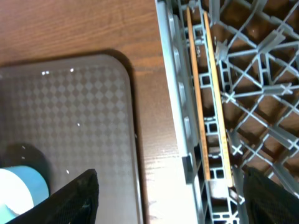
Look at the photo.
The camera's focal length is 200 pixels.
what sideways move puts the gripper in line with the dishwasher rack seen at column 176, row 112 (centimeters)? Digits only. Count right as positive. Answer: 0.3
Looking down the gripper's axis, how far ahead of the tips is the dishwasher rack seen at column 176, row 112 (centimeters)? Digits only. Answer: 11.5
